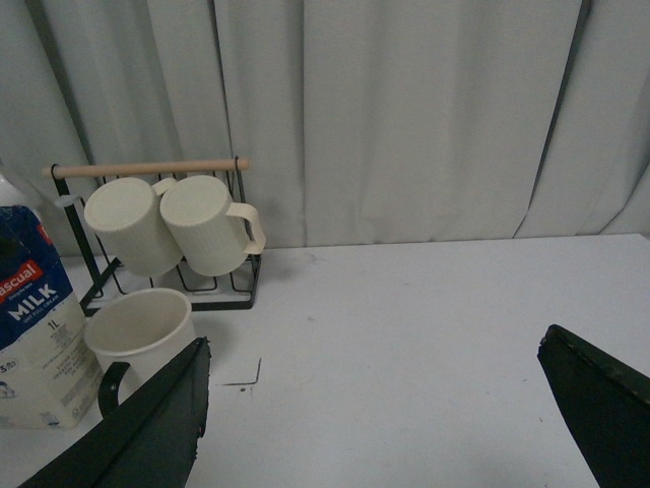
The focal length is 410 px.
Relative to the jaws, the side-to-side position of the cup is 20 centimetres left.
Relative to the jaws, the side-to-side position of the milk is 25 centimetres left.
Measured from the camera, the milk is 33 centimetres away.
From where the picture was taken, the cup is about 43 centimetres away.
